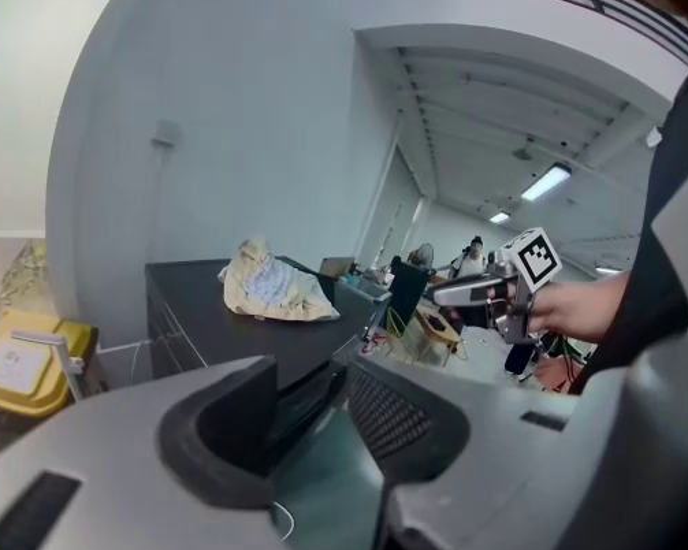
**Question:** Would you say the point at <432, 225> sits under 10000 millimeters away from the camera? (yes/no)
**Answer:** Yes

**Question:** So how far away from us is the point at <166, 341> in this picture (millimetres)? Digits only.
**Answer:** 365

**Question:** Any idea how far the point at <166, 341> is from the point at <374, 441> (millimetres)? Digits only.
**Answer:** 511

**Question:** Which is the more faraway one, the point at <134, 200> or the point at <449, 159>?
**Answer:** point at <449, 159>

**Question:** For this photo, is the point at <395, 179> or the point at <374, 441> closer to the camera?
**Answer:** point at <374, 441>

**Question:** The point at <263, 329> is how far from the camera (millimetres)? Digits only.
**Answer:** 409

